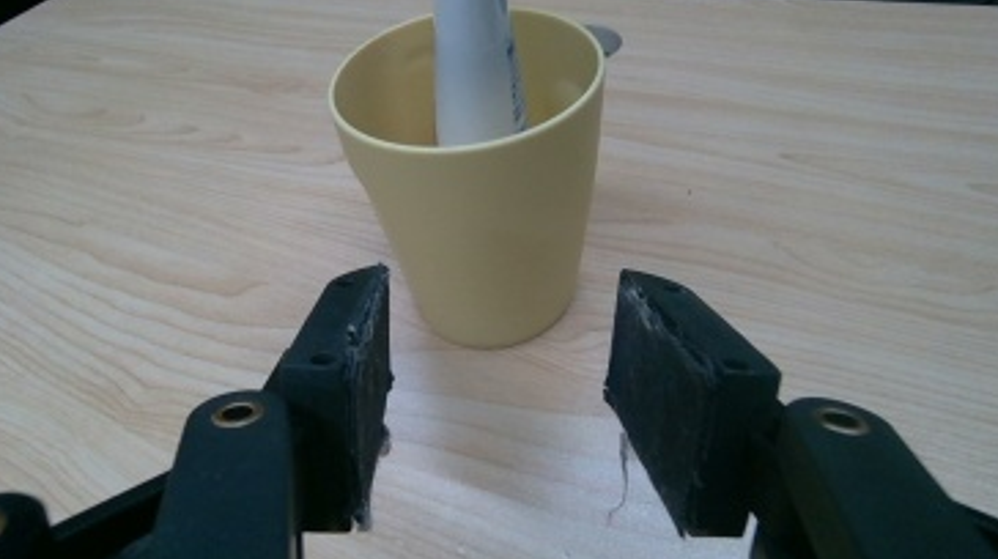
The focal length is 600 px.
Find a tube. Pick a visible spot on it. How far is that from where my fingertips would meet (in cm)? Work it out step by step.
Where the fingertips would meet: pixel (501, 330), depth ~ 11.2 cm
Tube: pixel (472, 50), depth ~ 16.7 cm
Forward = object depth - fingertip depth = 16.7 - 11.2 = 5.5 cm
Right of the fingertips ~ -0.4 cm
Down from the fingertips ~ -7.5 cm
Straight-line distance = sqrt(forward**2 + right**2 + down**2) = sqrt(5.5**2 + (-0.4)**2 + (-7.5)**2) = 9.3 cm
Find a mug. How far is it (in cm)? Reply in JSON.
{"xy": [478, 174], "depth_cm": 16.2}
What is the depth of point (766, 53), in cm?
34.7
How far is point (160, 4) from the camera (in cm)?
53.6
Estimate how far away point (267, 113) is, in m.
0.382
